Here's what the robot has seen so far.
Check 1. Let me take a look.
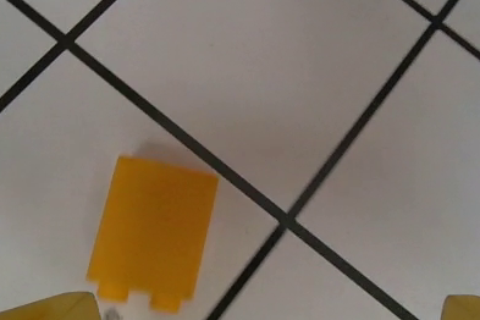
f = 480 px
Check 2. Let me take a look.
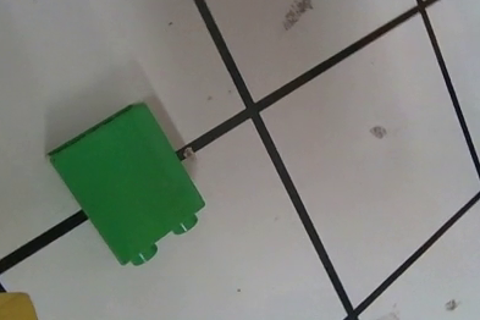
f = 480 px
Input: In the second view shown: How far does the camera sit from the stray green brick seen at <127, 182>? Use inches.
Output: 5.6 inches
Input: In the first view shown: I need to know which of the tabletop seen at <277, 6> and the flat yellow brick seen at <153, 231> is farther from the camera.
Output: The tabletop
